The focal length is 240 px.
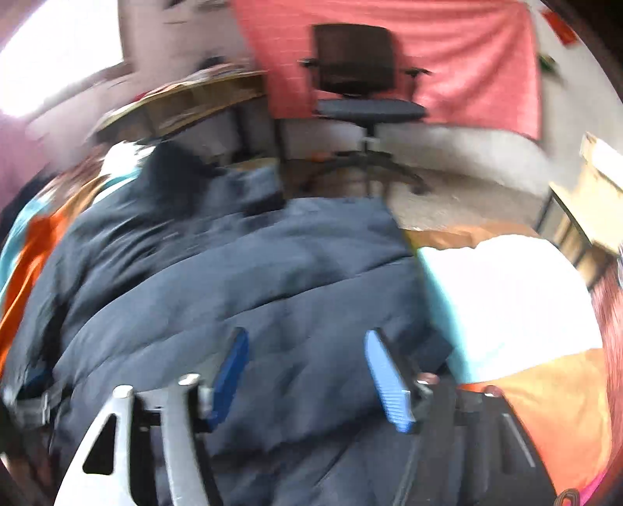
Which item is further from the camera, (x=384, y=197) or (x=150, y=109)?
(x=384, y=197)

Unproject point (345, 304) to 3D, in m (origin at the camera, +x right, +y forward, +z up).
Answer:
(0.029, 0.179, -0.026)

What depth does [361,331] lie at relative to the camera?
0.161 meters

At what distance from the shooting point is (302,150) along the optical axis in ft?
5.165

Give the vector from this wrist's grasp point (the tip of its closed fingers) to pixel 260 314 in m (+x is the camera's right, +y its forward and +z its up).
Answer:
(-0.034, 0.036, 0.005)

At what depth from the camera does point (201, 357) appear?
0.445 feet

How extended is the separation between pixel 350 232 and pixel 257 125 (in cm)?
165.6

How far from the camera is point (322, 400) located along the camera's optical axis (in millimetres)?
127

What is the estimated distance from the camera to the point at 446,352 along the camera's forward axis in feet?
0.546

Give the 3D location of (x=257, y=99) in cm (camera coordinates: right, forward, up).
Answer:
(-29.1, 111.4, 100.1)

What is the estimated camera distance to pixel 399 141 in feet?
4.389

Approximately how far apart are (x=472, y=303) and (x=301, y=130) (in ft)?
5.296

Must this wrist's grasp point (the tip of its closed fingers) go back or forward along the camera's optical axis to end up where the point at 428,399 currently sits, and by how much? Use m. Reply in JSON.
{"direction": "back", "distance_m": 0.066}

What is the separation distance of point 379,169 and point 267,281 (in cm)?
150.2

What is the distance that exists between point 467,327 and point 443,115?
151.4 centimetres

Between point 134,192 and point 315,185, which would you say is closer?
point 134,192

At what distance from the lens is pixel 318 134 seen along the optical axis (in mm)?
1452

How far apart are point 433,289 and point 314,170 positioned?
1438 mm

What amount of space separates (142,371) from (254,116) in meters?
1.764

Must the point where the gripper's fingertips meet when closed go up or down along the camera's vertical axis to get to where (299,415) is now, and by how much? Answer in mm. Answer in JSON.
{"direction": "down", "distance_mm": 48}

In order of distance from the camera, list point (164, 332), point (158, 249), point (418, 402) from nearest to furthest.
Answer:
point (418, 402)
point (164, 332)
point (158, 249)

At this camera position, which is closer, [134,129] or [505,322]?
[505,322]

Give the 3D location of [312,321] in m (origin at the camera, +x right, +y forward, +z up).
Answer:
(0.004, 0.170, -0.037)

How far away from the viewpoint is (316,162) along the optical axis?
5.199 feet

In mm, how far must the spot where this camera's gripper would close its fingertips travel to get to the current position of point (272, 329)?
39

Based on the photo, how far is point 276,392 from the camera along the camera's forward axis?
0.128 meters

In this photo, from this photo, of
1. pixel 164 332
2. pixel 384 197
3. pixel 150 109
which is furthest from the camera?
pixel 384 197
